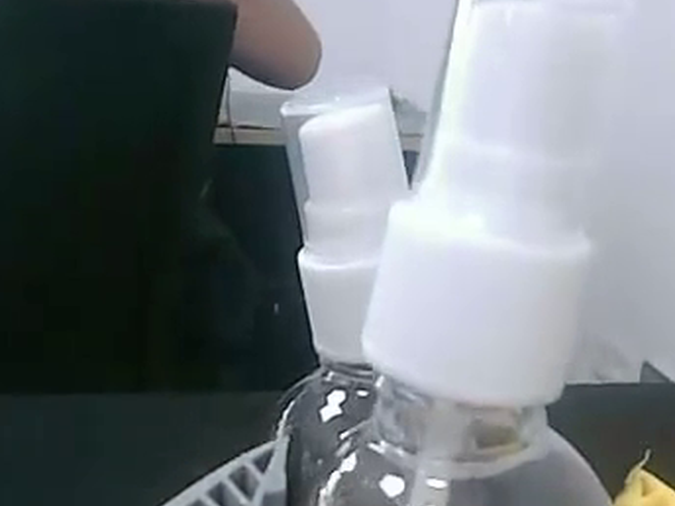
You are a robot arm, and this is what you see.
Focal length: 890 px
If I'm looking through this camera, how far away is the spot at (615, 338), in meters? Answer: Approx. 1.564 meters.
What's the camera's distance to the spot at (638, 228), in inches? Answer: Approx. 58.6 inches.
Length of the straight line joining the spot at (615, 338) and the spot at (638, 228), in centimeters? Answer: Approx. 20.9 centimeters.
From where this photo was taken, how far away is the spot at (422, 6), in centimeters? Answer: Approx. 176.2 centimeters.
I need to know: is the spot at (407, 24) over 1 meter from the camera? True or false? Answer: True.
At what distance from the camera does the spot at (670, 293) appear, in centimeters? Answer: Approx. 139.0 centimeters.
